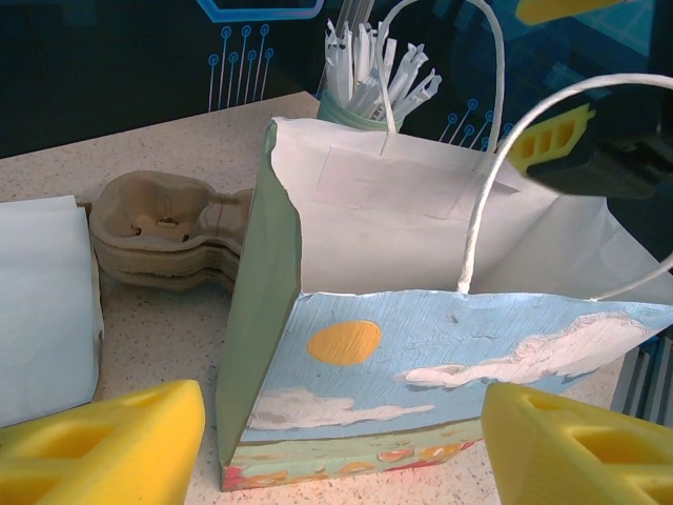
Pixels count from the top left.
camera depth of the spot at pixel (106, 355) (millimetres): 362
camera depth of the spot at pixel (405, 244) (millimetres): 295
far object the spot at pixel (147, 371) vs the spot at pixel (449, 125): spot at pixel (449, 125)
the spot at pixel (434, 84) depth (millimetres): 473
